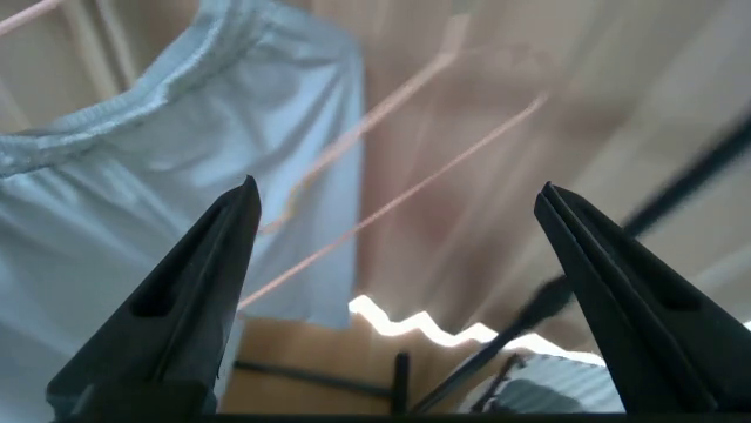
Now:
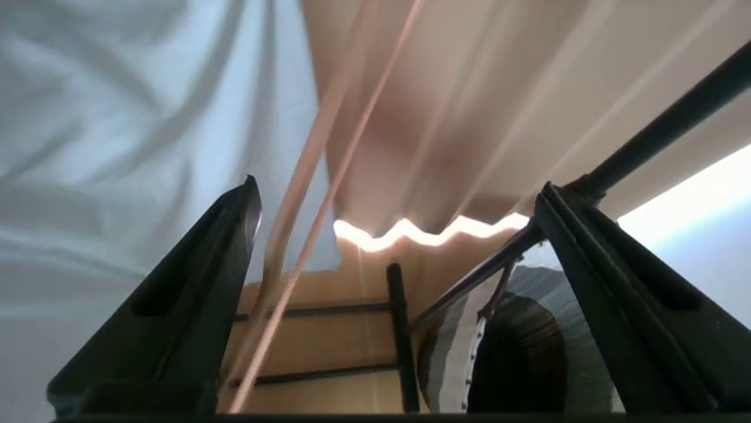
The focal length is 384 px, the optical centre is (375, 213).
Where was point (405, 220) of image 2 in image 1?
[424, 312]
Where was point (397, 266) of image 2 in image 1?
[406, 357]
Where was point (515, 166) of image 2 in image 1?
[535, 282]
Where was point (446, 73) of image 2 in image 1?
[478, 183]
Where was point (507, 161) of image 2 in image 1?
[527, 275]
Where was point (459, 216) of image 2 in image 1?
[477, 323]
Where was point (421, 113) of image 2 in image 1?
[453, 213]
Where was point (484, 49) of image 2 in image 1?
[511, 171]
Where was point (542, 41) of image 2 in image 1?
[562, 174]
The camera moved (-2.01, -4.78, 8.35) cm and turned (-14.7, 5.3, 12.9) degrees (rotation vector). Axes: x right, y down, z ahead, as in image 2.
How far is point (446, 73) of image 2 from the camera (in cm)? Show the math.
In image 1: (478, 183)
Lens distortion: small
Without the rotation = (478, 183) rotated by (14.7, -5.3, -12.9) degrees = (425, 62)
Parallax in x = 425 - 446 = -21 px
Pixels from centre = 425 - 375 = 50 px
Depth = (focal length × move right - pixels from centre × move ahead) / parallax = (384 × (-2.01) - 50 × 8.35) / (-21) = (-771.84 - 417.5) / (-21) = -1189.34 / (-21) = 56.6 cm
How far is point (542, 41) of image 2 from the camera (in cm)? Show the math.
In image 1: (562, 174)
Lens distortion: small
Without the rotation = (562, 174) rotated by (14.7, -5.3, -12.9) degrees = (507, 34)
Parallax in x = 507 - 542 = -35 px
Pixels from centre = 507 - 375 = 132 px
Depth = (focal length × move right - pixels from centre × move ahead) / parallax = (384 × (-2.01) - 132 × 8.35) / (-35) = (-771.84 - 1102.2) / (-35) = -1874.04 / (-35) = 53.5 cm
